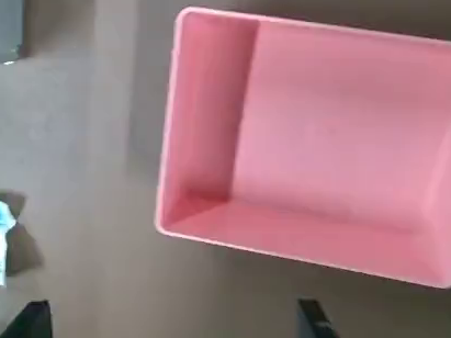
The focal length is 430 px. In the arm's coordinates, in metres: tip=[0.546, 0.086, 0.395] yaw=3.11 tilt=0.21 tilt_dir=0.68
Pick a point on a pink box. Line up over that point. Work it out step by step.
Pink box: at (327, 145)
Where the gripper would land: (246, 122)
Error right in the image: about 0.098 m
Error up in the image: about -0.026 m
Image right, in the arm's axes = (cos(yaw), sin(yaw)) = (cos(3.11), sin(3.11)) = (-1.000, 0.032)
Image up, in the arm's axes = (-sin(yaw), cos(yaw)) = (-0.032, -1.000)
Move = error right * image right + error up * image up = 0.098 * (-1.000, 0.032) + (-0.026) * (-0.032, -1.000) = (-0.097, 0.029) m
Goal = tip + move = (0.546, 0.086) + (-0.097, 0.029) = (0.449, 0.115) m
Distance to move = sqrt((-0.097)^2 + 0.029^2) = 0.101 m
Lined up before moving (within 0.02 m)? 0.101 >= 0.02, so no
